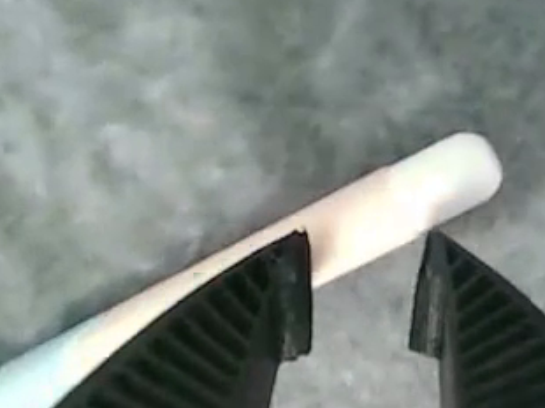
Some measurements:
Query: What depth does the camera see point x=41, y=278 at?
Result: 0.153 m
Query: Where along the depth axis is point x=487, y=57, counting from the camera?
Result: 0.117 m
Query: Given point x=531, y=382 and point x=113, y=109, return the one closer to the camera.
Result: point x=531, y=382
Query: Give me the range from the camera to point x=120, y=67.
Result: 0.132 m
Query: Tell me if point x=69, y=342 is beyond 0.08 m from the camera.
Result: yes
